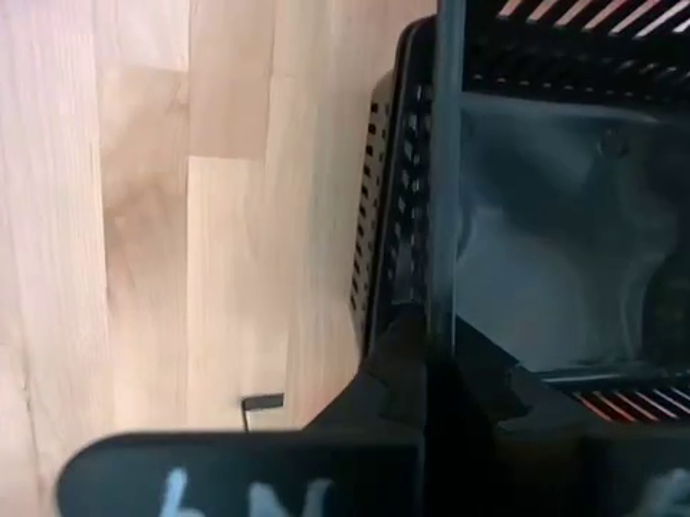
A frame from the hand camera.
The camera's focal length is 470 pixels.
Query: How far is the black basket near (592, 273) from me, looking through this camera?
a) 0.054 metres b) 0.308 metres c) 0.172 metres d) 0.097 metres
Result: b
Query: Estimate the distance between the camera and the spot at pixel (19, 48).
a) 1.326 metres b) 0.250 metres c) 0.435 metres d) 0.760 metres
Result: b
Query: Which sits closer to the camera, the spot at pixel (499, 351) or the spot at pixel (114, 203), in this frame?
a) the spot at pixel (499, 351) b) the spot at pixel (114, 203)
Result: a
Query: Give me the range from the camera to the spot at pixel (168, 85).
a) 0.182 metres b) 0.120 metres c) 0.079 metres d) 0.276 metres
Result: d
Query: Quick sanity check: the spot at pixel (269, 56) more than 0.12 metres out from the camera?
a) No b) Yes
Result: b
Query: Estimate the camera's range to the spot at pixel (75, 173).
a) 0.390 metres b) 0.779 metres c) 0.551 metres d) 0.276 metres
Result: d
